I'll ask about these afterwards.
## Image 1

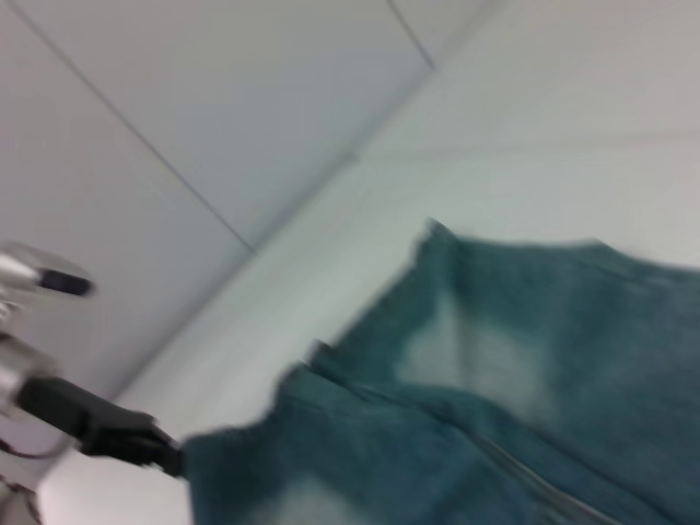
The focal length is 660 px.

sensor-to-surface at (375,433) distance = 449 millimeters
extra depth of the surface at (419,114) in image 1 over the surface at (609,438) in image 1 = 583 millimeters
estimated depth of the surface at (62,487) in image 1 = 770 millimeters
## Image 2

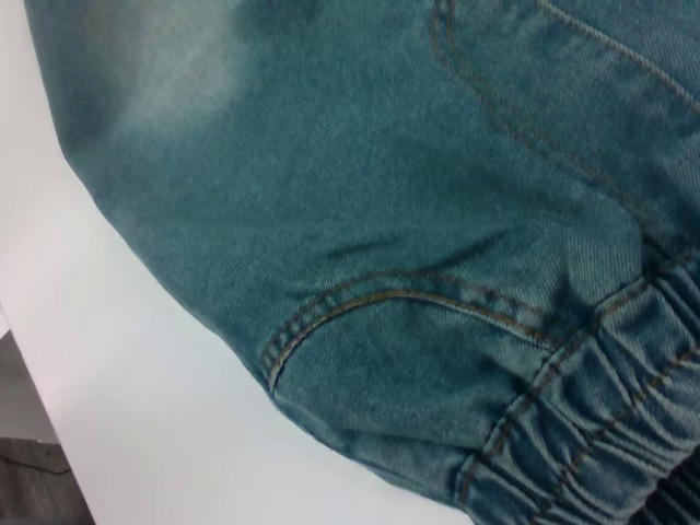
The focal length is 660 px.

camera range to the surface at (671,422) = 202 millimeters
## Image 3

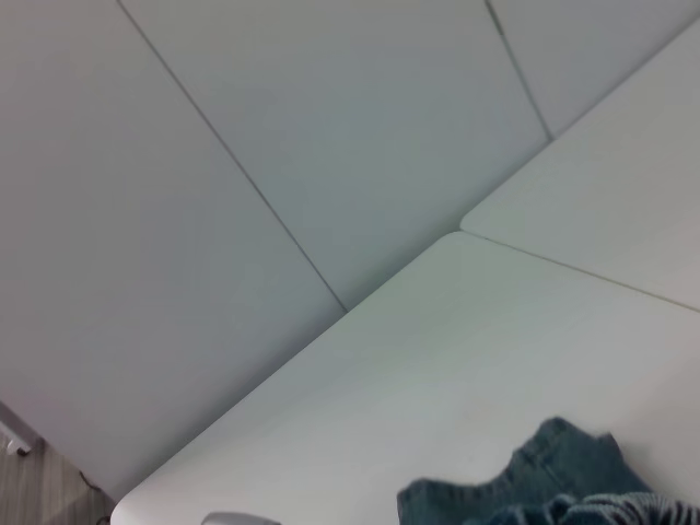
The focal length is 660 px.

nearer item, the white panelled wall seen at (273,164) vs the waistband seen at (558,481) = the waistband
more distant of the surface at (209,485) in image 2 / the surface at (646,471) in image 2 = the surface at (209,485) in image 2
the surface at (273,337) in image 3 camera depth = 896 millimeters
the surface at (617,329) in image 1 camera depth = 386 millimeters
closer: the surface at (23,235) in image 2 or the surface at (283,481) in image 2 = the surface at (283,481) in image 2
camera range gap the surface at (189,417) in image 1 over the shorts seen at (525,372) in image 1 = 279 millimeters
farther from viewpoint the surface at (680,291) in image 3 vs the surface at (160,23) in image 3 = the surface at (160,23) in image 3
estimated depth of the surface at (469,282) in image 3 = 801 millimeters
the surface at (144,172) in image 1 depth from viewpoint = 841 millimeters
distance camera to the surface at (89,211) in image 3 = 755 millimeters
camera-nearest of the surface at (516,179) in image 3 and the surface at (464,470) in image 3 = the surface at (464,470) in image 3
